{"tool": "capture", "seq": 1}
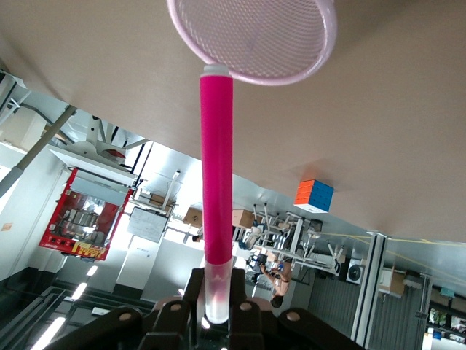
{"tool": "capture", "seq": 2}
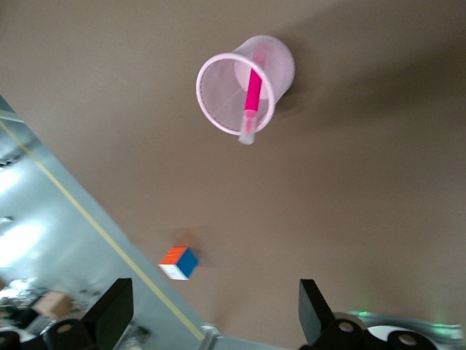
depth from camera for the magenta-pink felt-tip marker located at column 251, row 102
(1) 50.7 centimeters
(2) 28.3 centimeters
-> (2) 28.3 centimeters
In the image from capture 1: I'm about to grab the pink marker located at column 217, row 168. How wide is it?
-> 1.4 centimeters.
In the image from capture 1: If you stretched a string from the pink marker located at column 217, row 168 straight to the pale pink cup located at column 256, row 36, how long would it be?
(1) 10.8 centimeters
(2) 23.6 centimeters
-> (1) 10.8 centimeters
